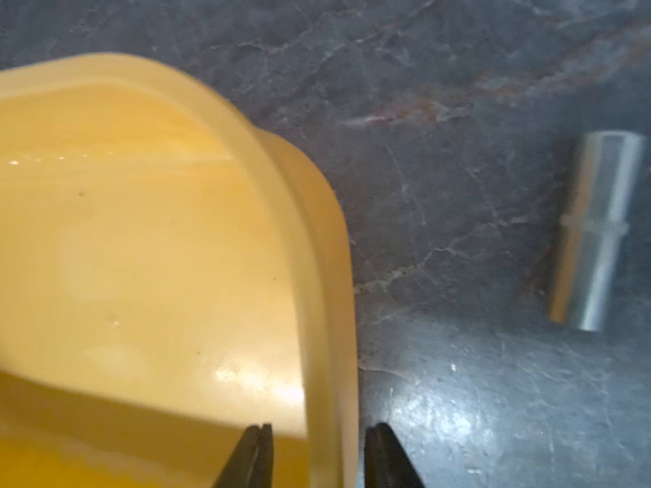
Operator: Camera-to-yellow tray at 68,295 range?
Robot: Roughly 17.7 cm.
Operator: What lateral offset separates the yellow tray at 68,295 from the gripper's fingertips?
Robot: 11.6 cm to the left, more or less.
